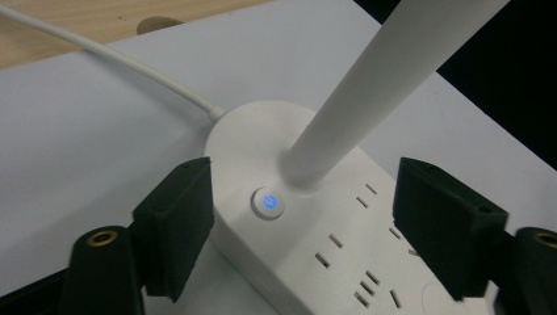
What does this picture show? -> It shows a white power outlet base with a stem and a power button, seen between the dark fingers of a gripper.
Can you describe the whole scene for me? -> A white device with a rounded end, power outlet slots and a slanting white stem sits on a pale surface, with a white cord running from it. A round button on it shows a blue power symbol. Two dark gripper fingers reach in from the left and right, and some light wood is visible at the top left.
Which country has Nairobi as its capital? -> Nairobi is the capital of Kenya.
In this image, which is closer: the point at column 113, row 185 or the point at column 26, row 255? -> point at column 26, row 255
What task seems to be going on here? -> Possibly pressing a power button.
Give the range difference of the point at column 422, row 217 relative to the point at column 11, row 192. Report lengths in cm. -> -4.2
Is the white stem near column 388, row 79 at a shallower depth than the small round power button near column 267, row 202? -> Yes
